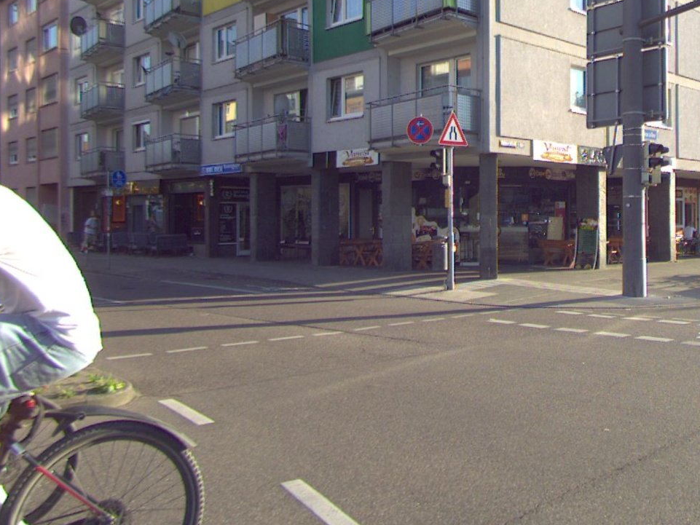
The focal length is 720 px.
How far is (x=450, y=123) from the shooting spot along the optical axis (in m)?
16.1

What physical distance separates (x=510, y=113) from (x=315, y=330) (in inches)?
370

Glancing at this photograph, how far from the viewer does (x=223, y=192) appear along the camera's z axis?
29.9 meters

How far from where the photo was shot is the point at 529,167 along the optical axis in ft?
73.0

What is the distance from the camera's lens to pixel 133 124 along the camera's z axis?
3438 cm

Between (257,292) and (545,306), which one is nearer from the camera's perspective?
(545,306)

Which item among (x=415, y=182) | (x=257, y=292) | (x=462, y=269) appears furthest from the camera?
(x=415, y=182)

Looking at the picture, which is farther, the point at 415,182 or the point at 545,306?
the point at 415,182

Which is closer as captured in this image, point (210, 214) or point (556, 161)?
point (556, 161)

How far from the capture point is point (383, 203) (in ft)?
68.6

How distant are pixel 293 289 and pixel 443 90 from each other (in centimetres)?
585

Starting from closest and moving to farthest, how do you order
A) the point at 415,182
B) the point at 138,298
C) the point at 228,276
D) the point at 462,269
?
the point at 138,298 < the point at 462,269 < the point at 228,276 < the point at 415,182

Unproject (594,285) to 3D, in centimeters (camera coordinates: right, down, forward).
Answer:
(562, 53, 1610)

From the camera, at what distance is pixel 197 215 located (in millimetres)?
33204

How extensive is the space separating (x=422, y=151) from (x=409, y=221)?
246 centimetres

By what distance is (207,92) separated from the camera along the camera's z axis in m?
28.8

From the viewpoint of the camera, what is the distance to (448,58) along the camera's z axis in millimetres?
19291

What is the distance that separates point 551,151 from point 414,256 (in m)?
6.75

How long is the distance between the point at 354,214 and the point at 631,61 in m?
13.8

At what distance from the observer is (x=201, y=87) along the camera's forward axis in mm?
29080

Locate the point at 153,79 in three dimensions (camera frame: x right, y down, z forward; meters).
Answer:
(-7.81, -7.16, 30.51)

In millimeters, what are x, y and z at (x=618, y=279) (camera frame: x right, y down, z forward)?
(6638, 455, 17229)

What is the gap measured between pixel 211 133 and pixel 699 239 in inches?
773
